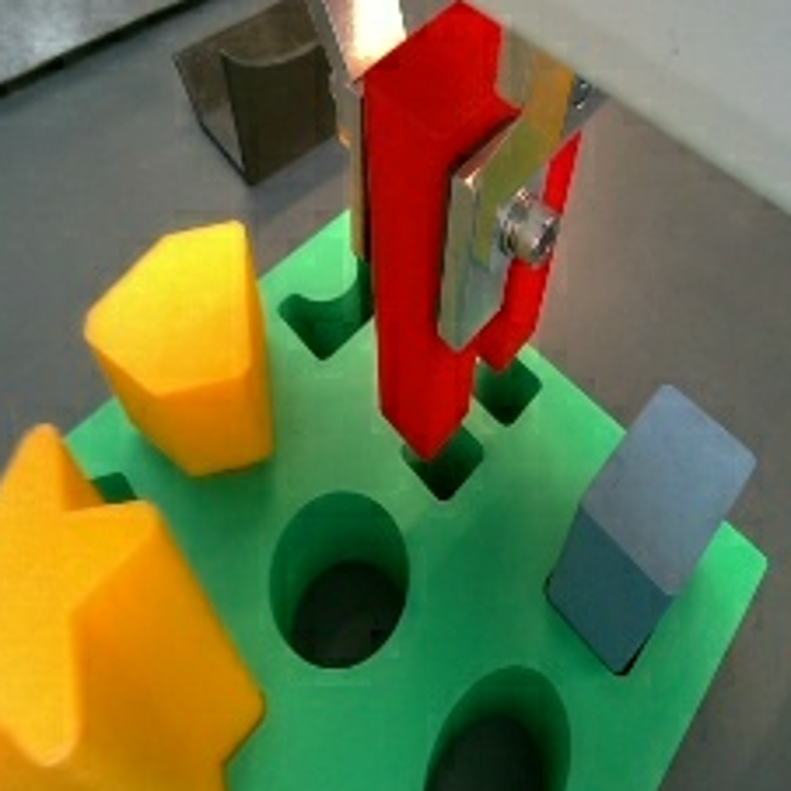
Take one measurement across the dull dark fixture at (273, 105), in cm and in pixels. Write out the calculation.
True size ≈ 11.3 cm
Edges: (234, 25), (299, 157)
Size in the image = √((299 − 234)² + (157 − 25)²) = 147 px
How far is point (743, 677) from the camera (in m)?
0.230
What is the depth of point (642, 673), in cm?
18.6
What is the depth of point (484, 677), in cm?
18.8
